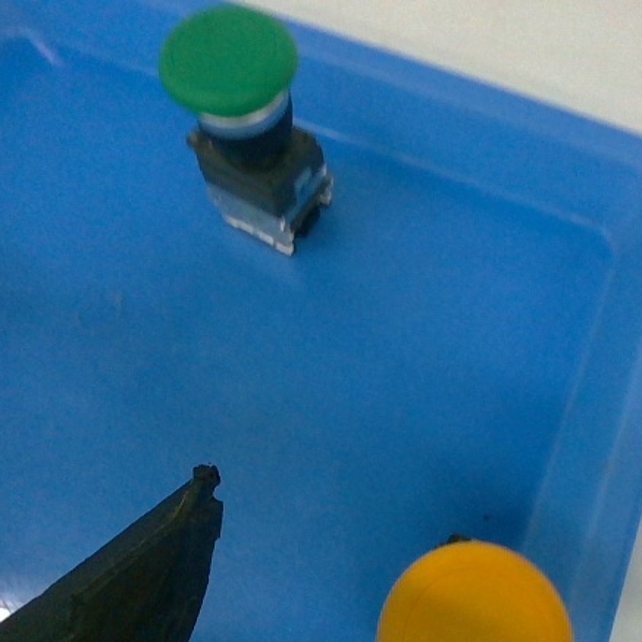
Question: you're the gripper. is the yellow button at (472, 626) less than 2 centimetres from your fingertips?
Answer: no

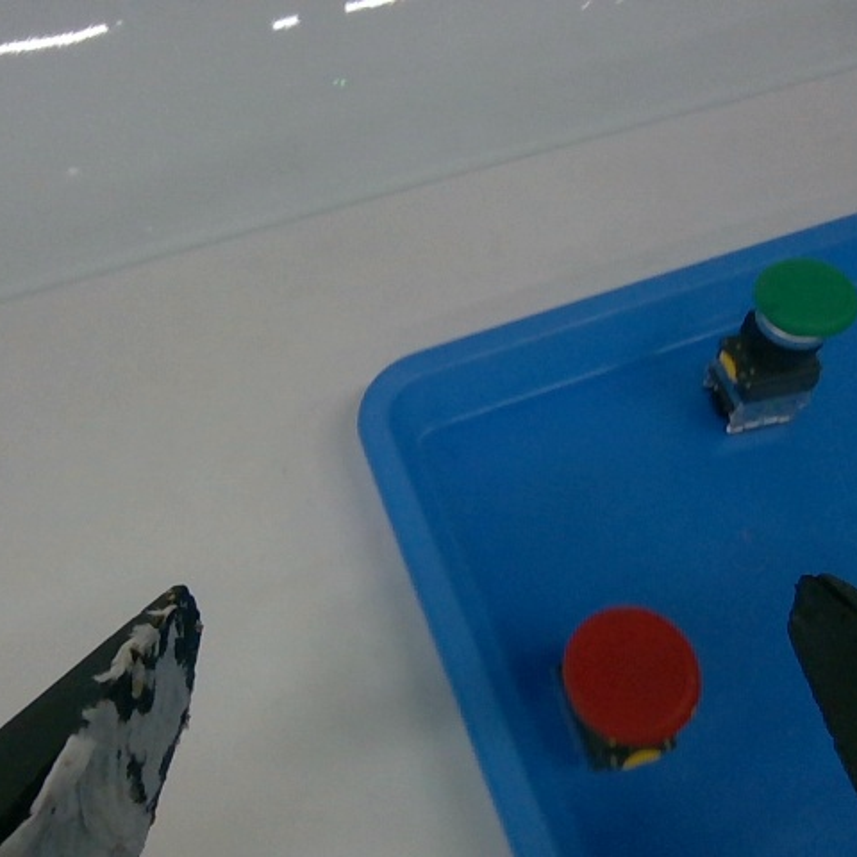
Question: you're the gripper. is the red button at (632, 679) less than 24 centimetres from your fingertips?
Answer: yes

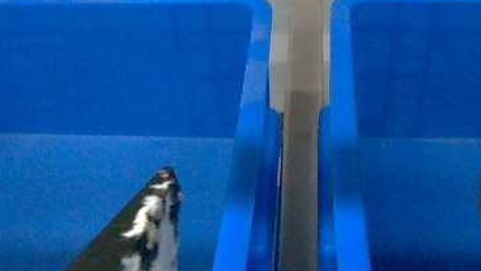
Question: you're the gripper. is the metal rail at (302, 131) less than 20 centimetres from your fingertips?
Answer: no

